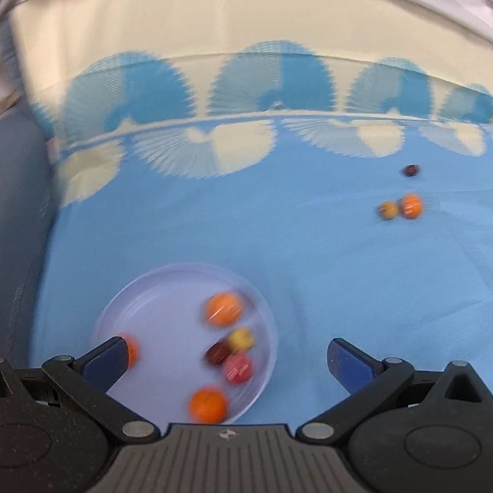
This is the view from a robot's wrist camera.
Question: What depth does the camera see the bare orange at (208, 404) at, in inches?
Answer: 10 in

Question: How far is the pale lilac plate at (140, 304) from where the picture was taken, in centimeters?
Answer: 36 cm

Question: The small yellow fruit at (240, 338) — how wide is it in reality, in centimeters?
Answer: 3 cm

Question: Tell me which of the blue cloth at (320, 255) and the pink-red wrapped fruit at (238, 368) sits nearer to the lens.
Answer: the pink-red wrapped fruit

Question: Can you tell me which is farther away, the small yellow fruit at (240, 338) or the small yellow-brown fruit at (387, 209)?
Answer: the small yellow-brown fruit

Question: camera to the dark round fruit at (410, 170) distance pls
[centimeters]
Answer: 47 cm

